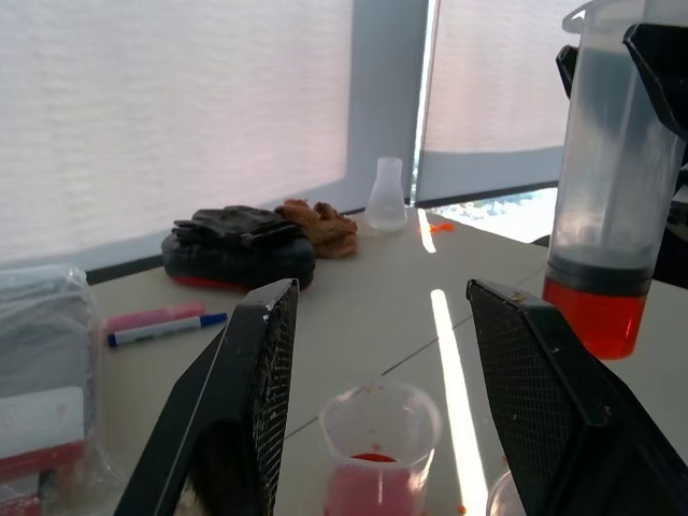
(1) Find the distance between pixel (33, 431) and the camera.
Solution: 28.9 centimeters.
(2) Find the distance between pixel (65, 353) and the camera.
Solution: 37.0 centimeters.
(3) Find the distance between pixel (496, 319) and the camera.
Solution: 8.9 centimeters.
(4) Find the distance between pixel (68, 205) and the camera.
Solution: 73.1 centimeters.
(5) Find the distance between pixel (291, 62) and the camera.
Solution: 90.7 centimeters.
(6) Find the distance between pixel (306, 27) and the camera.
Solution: 89.8 centimeters.
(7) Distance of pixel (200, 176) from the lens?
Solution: 87.0 centimeters.
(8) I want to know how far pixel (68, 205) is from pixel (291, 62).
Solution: 52.4 centimeters.
